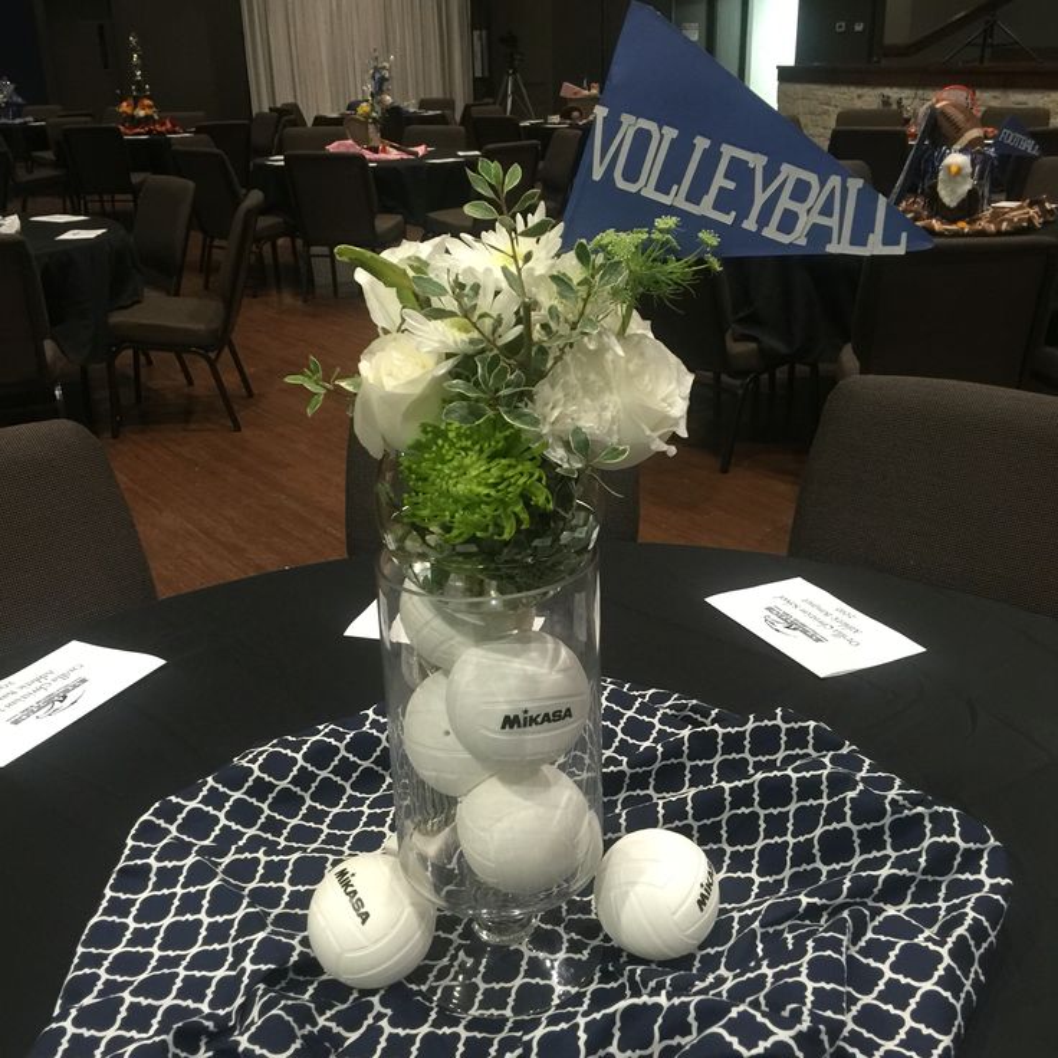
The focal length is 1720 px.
1. Say which is nearer to the lens: the glass cylinder vase or the white place card near 812,626.
glass cylinder vase
2. Can you measure the white flower arrangement near 512,381 to the white volleyball on table near 518,699 (metres)?
0.22
3. what depth is the white volleyball on table near 518,699 at
(Unit: metres)
1.19
4. quick check: pixel 877,695 or the quatrefoil pattern cloth closer to cam?
quatrefoil pattern cloth
5. Can you tell how far the white flower arrangement is from the camera (metres)?
1.15
6. Going by depth from the camera, is pixel 732,581 the nearer one relative to pixel 554,646? True or false?
False.
7. Looking at this photo, what's the depth of pixel 316,582 (metres)?
1.89
